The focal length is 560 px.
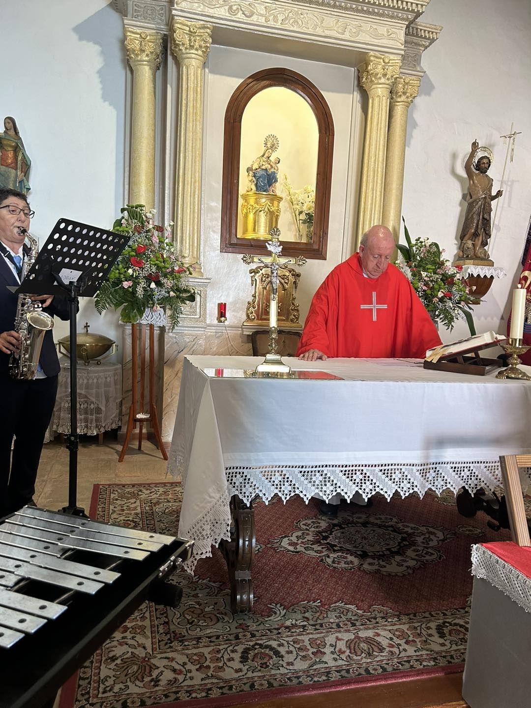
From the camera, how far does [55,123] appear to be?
6.03 m

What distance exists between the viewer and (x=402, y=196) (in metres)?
7.10

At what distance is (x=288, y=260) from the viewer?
8.98 ft

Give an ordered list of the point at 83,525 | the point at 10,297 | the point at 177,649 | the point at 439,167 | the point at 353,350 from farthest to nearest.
1. the point at 439,167
2. the point at 353,350
3. the point at 10,297
4. the point at 177,649
5. the point at 83,525

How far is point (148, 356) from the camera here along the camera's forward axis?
20.3 feet

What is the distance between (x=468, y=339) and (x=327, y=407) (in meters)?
1.14

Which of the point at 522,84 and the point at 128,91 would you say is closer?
the point at 128,91

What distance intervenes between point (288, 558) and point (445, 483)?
1.07m

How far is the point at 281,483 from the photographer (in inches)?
95.8

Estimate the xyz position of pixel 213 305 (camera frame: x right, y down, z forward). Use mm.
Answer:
(-605, -565, 6500)

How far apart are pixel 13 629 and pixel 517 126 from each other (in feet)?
27.8

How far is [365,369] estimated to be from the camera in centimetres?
298

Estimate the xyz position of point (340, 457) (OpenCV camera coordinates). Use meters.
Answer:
(0.33, 0.45, 2.44)

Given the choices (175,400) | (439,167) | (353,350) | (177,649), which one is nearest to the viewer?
(177,649)

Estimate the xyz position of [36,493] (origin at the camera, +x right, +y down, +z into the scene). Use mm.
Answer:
(-1660, 1013, 4074)

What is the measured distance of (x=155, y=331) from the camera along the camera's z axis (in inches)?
238

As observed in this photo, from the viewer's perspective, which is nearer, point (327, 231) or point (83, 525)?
point (83, 525)

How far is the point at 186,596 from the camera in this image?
270 centimetres

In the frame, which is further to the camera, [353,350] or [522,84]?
[522,84]

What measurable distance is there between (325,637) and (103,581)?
1.50 metres

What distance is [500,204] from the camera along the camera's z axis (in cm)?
770

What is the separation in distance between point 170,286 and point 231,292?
1.55m

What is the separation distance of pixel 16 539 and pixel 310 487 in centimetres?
130
